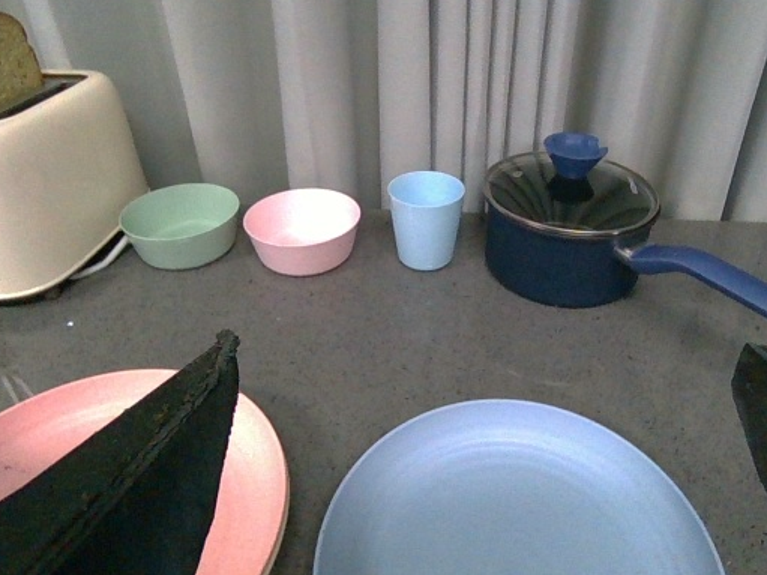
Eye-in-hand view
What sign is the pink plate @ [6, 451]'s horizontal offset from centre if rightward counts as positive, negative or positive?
negative
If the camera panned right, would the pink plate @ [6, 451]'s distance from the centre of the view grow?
yes
